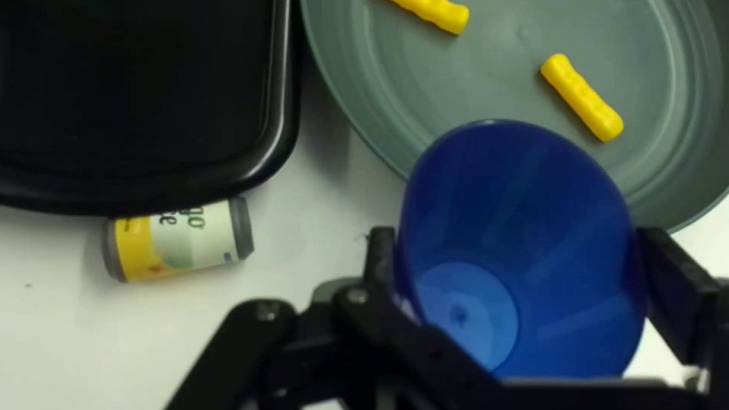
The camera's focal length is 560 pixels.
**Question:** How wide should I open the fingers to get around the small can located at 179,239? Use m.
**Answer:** 0.024

